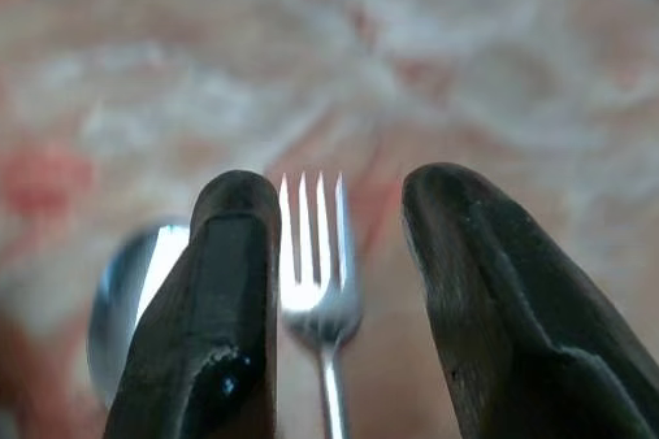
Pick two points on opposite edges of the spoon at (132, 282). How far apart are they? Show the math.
Actual size ≈ 4.1 cm
Edge pixels: (89, 374), (161, 224)
Apparent size = sqrt((161 - 89)^2 + (374 - 224)^2) = 166 px
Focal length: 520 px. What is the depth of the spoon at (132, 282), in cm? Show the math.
Depth = focal length * actual size / apparent size = 520 * 4.1 / 166 = 12.8 cm
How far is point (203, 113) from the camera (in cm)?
22.2
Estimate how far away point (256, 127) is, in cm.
21.3
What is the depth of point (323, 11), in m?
0.300
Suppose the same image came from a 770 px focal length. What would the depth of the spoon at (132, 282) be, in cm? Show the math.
Depth = focal length * actual size / apparent size = 770 * 4.1 / 166 = 19.0 cm
